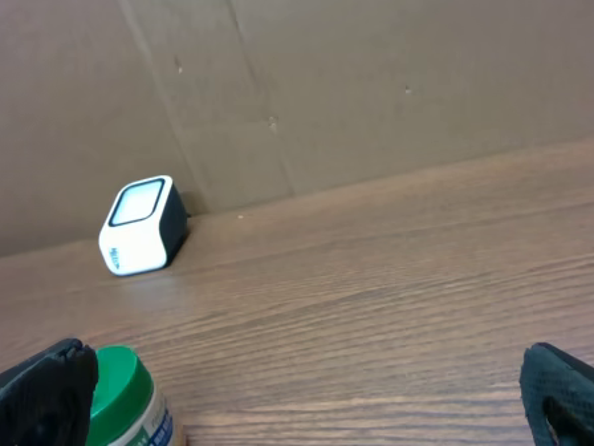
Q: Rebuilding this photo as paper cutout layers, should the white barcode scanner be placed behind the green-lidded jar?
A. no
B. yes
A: B. yes
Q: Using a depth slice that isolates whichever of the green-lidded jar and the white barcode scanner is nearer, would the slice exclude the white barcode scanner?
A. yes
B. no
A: A. yes
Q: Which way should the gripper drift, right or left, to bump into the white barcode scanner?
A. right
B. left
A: B. left
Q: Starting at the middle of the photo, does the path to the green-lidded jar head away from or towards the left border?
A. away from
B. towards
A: B. towards
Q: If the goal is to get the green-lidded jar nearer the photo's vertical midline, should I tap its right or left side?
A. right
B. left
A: B. left
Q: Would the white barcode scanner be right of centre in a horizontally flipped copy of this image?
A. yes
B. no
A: A. yes
